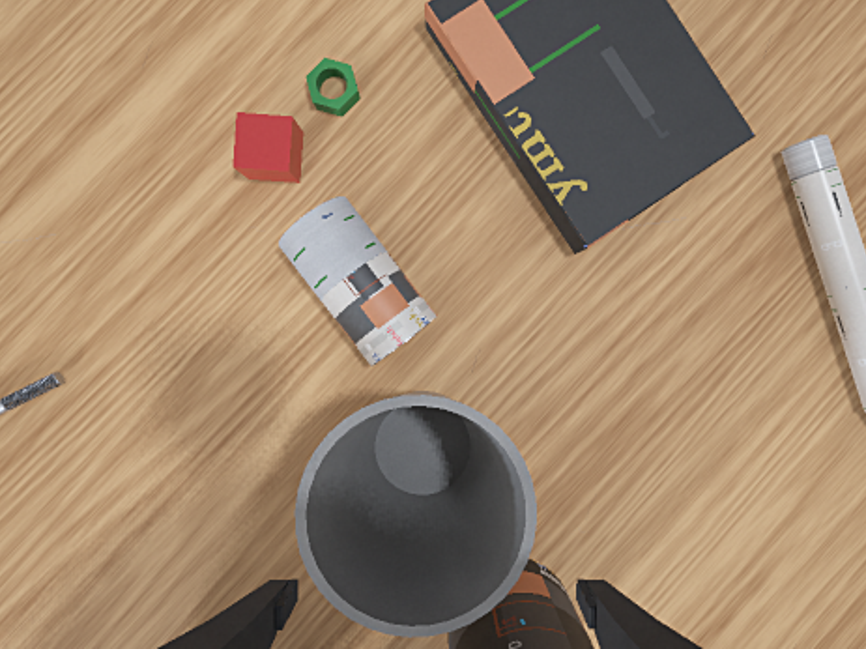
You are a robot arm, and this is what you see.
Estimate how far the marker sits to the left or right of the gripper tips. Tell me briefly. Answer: From here, 6.6 in to the right.
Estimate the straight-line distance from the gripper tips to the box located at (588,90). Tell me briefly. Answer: Approximately 7.7 in.
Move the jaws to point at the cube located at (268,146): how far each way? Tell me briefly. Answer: Approximately 2.7 in to the left and 5.1 in up.
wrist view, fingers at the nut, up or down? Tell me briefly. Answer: Up, in the camera frame.
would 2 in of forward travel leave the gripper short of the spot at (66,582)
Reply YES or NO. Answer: YES.
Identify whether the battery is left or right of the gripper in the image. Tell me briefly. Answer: Hmm, left.
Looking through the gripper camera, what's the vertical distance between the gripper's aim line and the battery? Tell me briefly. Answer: It's 3.0 in up.
